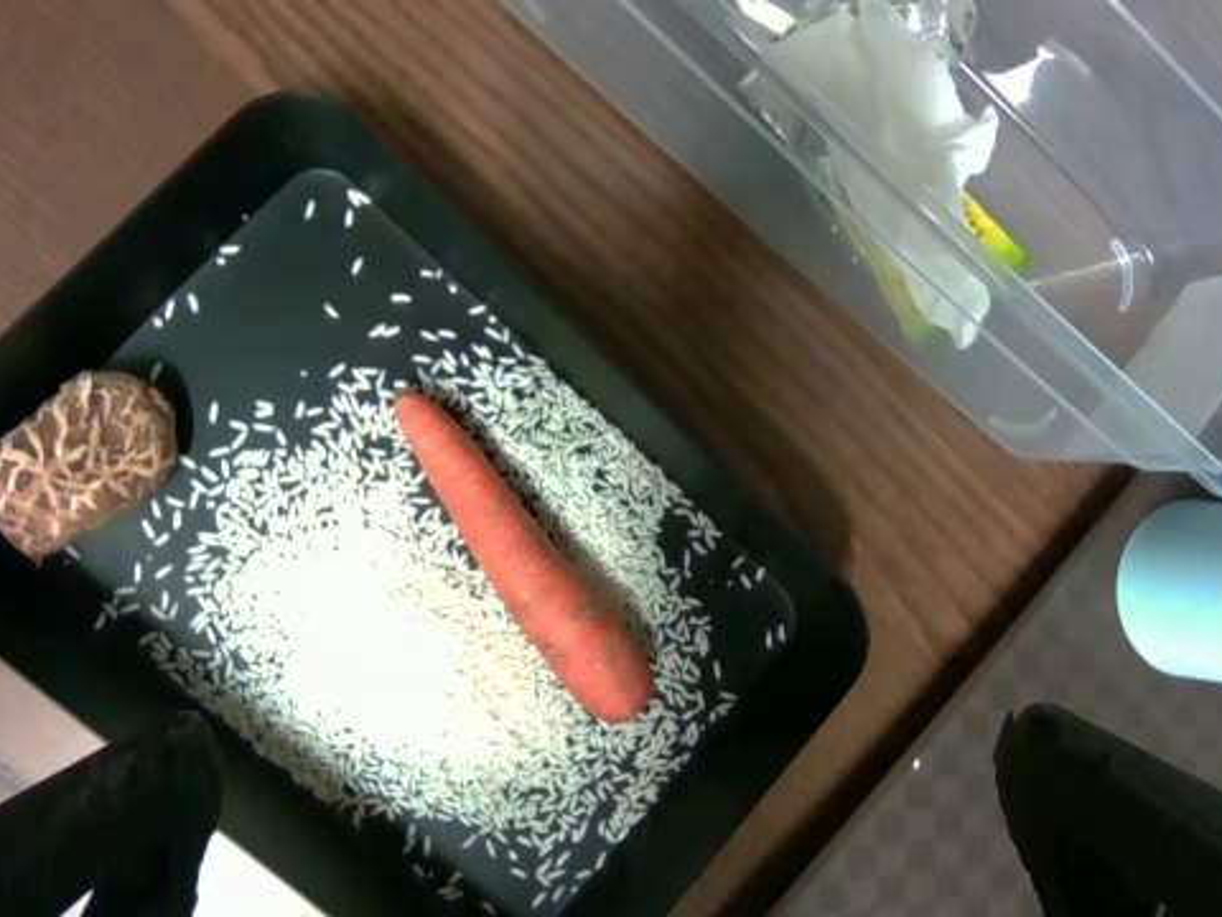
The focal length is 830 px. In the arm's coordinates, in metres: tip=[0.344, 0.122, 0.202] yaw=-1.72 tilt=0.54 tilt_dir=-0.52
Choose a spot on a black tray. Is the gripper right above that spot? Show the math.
Black tray: at (21, 607)
Spot straight below the gripper: (488, 579)
Offset right in the picture ≈ -0.147 m
Offset up in the picture ≈ -0.009 m
Picture right, in the arm's axes = (cos(yaw), sin(yaw)) = (cos(-1.72), sin(-1.72)) = (-0.149, -0.989)
Picture up, in the arm's axes = (-sin(yaw), cos(yaw)) = (0.989, -0.149)
Move = offset right · picture right + offset up · picture up = -0.147 · (-0.149, -0.989) + (-0.009) · (0.989, -0.149) = (0.013, 0.147) m
New position = tip + move = (0.344, 0.122) + (0.013, 0.147) = (0.357, 0.269) m
Distance to move = √(0.013² + 0.147²) = 0.148 m
Lined up (within 0.02 m)? 0.148 ≥ 0.02, so no
